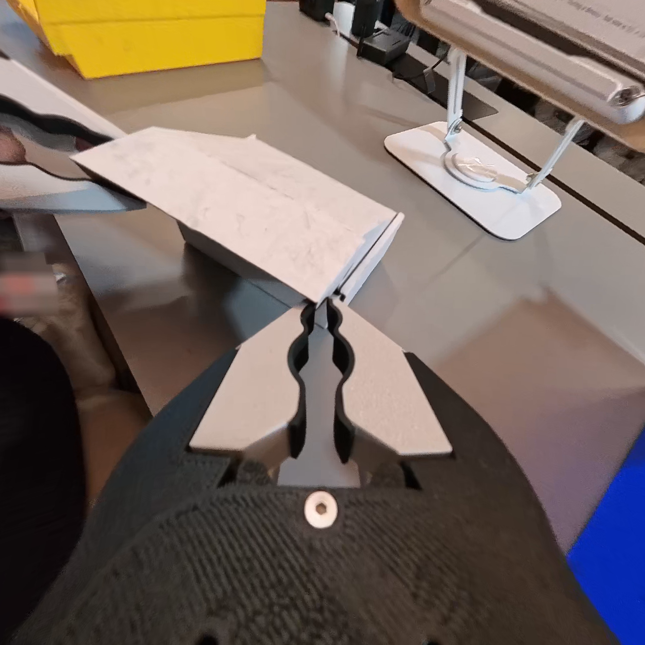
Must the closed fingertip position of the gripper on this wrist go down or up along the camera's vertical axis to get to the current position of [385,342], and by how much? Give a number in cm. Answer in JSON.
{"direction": "down", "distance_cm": 2.2}

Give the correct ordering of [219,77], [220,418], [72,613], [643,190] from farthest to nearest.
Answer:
1. [643,190]
2. [219,77]
3. [220,418]
4. [72,613]

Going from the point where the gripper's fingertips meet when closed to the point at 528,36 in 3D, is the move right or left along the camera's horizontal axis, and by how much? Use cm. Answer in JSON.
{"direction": "right", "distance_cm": 16.7}

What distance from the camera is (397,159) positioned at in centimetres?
36.9

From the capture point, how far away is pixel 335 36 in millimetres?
557

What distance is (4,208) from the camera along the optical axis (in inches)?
5.56

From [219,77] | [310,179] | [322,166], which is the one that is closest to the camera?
[310,179]

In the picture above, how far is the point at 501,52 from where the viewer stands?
229 millimetres

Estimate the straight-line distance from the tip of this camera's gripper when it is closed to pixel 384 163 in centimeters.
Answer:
29.6

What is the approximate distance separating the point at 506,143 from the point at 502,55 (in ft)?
0.882

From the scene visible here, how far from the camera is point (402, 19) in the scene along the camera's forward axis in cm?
183.6

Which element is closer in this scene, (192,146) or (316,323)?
(192,146)

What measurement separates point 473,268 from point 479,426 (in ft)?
0.868

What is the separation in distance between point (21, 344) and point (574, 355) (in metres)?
0.472

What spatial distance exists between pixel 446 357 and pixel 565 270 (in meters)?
0.213

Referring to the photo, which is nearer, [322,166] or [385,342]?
[385,342]

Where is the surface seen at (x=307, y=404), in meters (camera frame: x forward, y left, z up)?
(0.192, 0.011, -0.058)

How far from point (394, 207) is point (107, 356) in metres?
0.355

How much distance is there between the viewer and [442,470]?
0.060m

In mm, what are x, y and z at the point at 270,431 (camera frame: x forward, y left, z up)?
(68, 13, -27)

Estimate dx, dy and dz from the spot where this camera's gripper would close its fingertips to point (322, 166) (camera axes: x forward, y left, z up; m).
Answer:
(0.180, 0.000, 0.177)

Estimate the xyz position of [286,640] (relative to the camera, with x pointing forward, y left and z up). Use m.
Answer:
(0.037, 0.005, -0.043)

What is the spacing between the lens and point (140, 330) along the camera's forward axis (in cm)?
19.7

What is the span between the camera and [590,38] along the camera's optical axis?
201mm

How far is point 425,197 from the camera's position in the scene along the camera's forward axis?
1.105ft

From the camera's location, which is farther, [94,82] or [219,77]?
[219,77]

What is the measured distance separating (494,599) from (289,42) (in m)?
0.731
